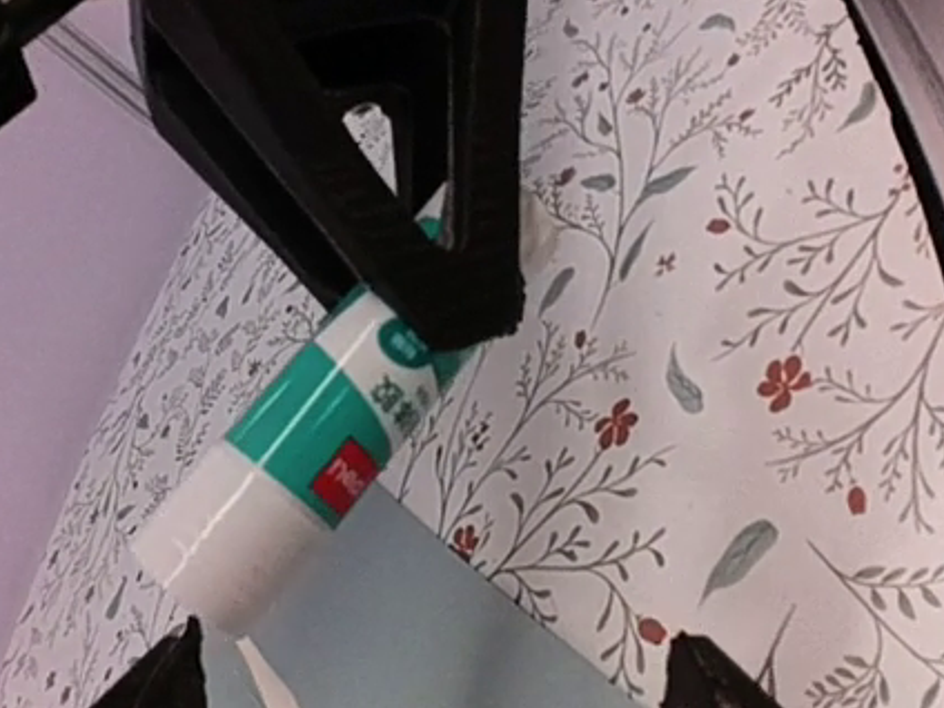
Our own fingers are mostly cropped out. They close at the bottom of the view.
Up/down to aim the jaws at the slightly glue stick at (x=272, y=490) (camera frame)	up
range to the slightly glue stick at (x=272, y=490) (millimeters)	104
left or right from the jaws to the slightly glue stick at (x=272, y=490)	left
